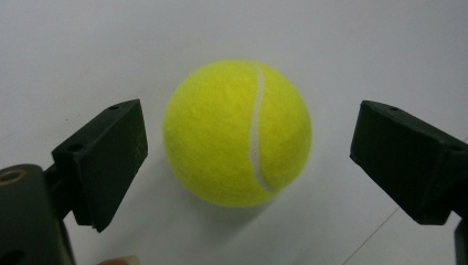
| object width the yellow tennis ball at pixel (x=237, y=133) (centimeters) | 5.9 |
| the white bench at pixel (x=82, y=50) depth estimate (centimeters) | 14.6 |
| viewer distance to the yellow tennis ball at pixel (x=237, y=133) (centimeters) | 8.0 |
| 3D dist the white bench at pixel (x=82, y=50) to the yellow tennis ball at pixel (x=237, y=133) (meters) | 0.125 |
